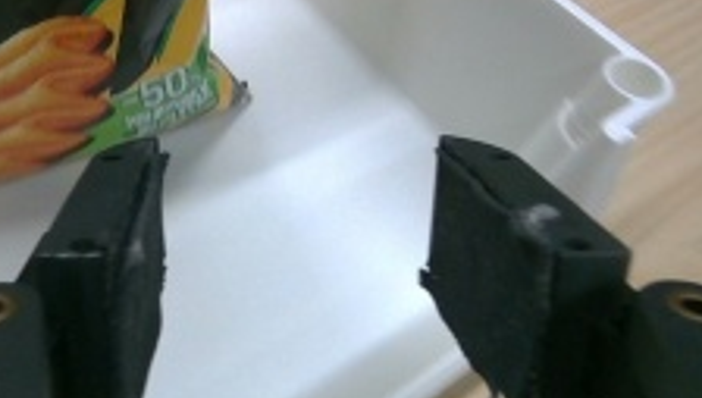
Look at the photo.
depth reading for pixel (95, 64) (meters): 0.18
estimated depth of pixel (145, 311) (meters): 0.08
depth of pixel (340, 224) (meters): 0.25
depth to pixel (318, 211) (meters): 0.25
sensor-to-pixel (446, 83) distance (meters): 0.26
